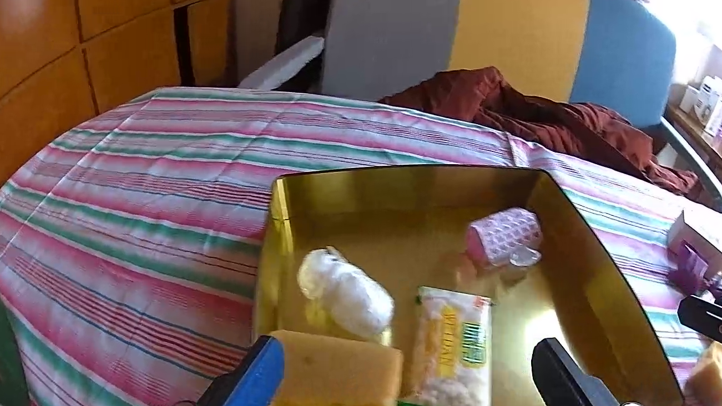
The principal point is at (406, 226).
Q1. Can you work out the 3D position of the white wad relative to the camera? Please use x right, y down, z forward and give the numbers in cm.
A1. (-3.9, 3.4, 22.4)

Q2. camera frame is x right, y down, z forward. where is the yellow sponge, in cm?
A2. (-3.3, 7.2, 16.2)

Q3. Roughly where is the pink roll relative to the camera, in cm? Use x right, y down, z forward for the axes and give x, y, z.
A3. (8.2, -0.6, 28.8)

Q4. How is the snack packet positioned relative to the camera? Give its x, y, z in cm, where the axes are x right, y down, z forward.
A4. (3.2, 7.3, 21.0)

